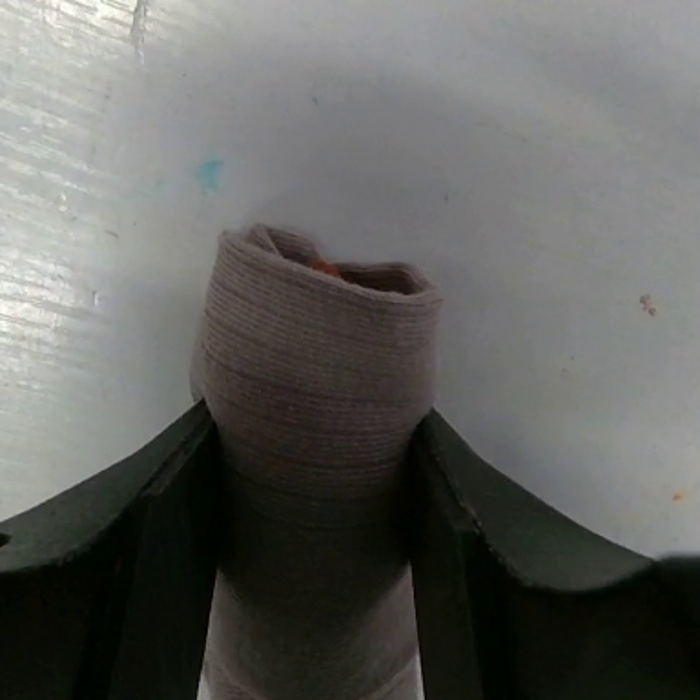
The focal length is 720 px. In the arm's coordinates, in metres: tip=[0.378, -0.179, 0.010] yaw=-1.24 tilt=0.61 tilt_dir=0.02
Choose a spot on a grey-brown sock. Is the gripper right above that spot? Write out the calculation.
Grey-brown sock: at (321, 380)
Spot straight below the gripper: (317, 413)
Offset right in the picture ≈ -0.004 m
Offset up in the picture ≈ 0.018 m
Picture right, in the arm's axes = (cos(yaw), sin(yaw)) = (cos(-1.24), sin(-1.24)) = (0.325, -0.946)
Picture up, in the arm's axes = (-sin(yaw), cos(yaw)) = (0.946, 0.325)
Move = offset right * picture right + offset up * picture up = -0.004 * (0.325, -0.946) + 0.018 * (0.946, 0.325) = (0.016, 0.010) m
Target = tip + move = (0.378, -0.179) + (0.016, 0.010) = (0.394, -0.169) m
Length of the move = sqrt(0.016^2 + 0.010^2) = 0.019 m
Lined up (within 0.02 m)? 0.019 < 0.02, so yes
